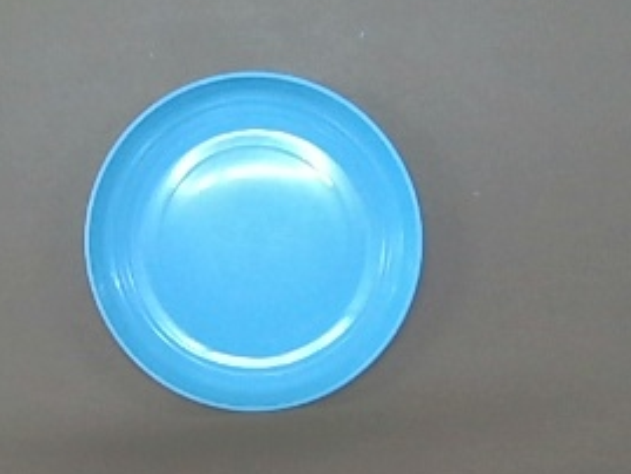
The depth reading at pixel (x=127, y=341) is 53.3 cm.
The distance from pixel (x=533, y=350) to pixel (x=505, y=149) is 12.5 cm.
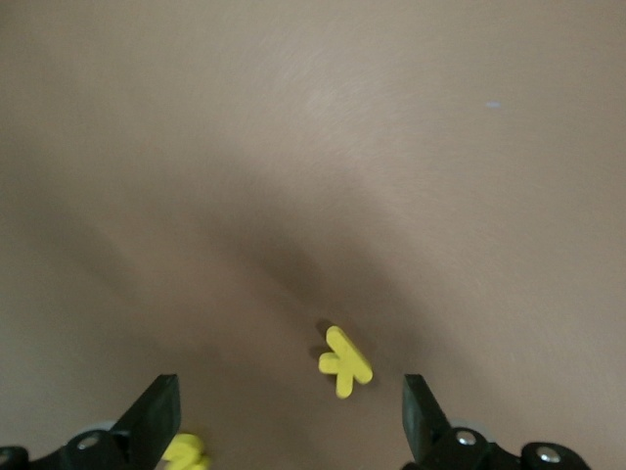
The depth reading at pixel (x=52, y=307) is 20.0 cm.
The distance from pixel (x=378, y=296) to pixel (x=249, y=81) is 12.2 cm.
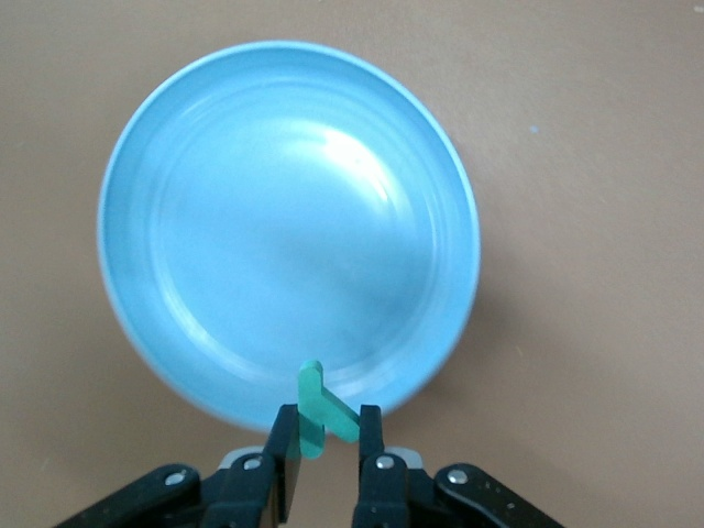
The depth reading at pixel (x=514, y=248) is 22.0 cm.
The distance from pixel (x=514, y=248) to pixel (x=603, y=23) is 11.1 cm.
